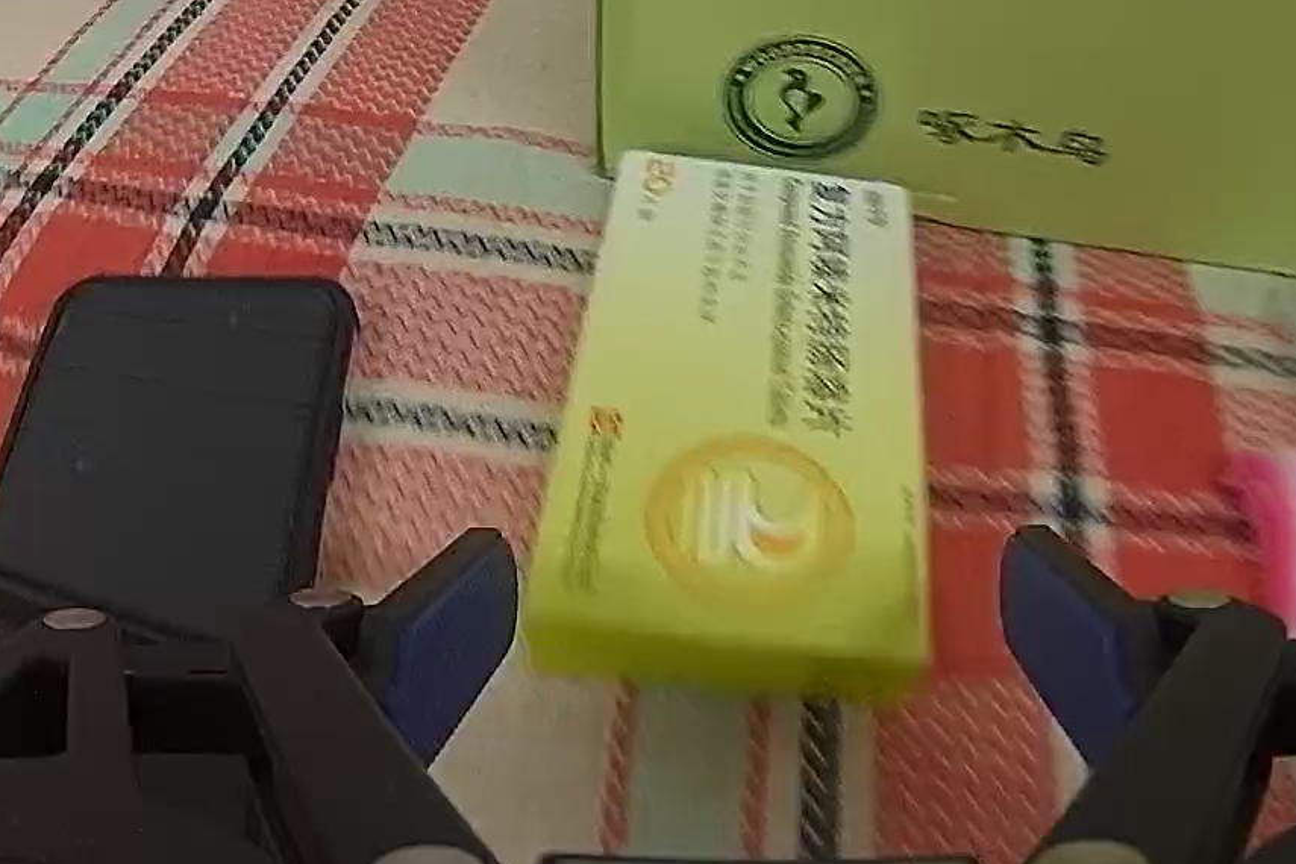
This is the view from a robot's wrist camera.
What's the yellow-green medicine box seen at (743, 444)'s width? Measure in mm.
Approx. 67 mm
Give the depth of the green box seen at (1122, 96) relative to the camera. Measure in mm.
Approx. 248 mm
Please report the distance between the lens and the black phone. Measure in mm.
Approx. 199 mm
